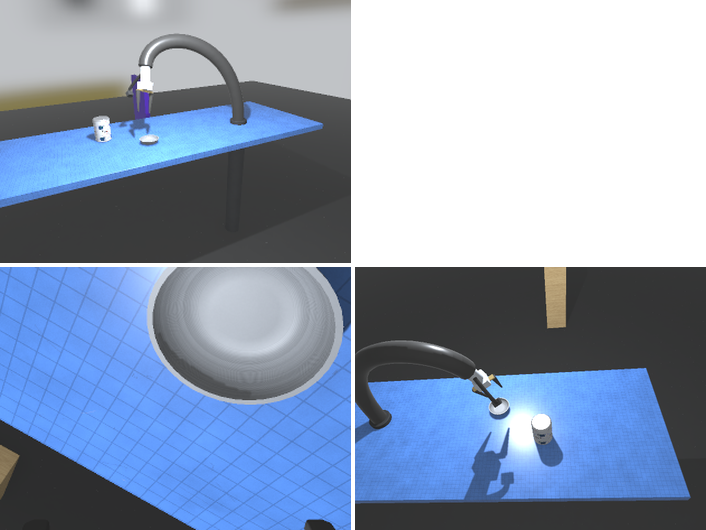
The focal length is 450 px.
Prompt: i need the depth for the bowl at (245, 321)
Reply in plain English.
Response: 22.6 cm.

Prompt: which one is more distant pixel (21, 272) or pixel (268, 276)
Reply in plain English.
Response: That would be pixel (21, 272).

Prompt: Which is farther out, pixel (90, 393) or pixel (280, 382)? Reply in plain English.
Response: Pixel (90, 393) is deeper.

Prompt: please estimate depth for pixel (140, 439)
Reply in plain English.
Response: The depth is 31.5 cm.

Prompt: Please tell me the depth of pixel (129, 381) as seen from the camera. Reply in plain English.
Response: Close to 28.0 cm.

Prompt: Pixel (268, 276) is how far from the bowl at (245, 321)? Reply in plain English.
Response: Roughly 2.6 cm.

